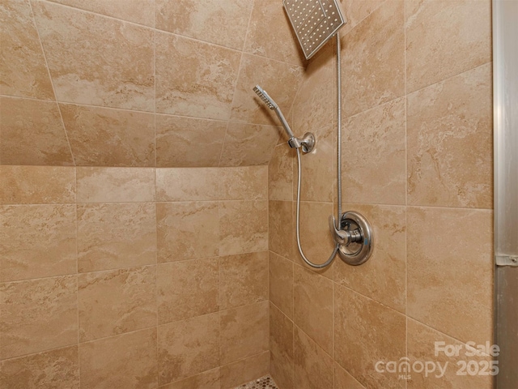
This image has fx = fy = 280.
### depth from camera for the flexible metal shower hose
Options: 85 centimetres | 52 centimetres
85 centimetres

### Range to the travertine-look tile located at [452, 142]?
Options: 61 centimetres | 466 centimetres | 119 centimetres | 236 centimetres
61 centimetres

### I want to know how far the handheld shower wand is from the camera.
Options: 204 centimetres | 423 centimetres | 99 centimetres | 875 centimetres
99 centimetres

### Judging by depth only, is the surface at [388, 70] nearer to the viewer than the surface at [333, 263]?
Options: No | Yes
Yes

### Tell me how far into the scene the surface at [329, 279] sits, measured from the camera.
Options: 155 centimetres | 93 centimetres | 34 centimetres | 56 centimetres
93 centimetres

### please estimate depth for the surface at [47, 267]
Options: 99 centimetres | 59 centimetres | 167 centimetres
99 centimetres

